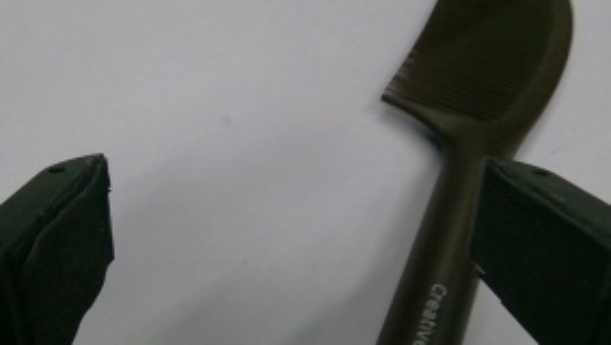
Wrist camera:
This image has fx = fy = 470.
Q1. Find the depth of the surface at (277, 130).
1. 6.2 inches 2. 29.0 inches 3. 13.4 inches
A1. 1.

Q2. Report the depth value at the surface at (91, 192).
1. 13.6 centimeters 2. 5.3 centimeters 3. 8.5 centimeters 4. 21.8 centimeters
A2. 3.

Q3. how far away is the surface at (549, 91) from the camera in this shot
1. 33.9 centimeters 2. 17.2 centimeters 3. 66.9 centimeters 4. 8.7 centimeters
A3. 2.

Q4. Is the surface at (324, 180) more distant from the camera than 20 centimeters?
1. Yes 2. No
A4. 2.

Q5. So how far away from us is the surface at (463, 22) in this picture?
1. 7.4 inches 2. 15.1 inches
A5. 1.

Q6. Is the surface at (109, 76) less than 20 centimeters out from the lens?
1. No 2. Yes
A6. 2.

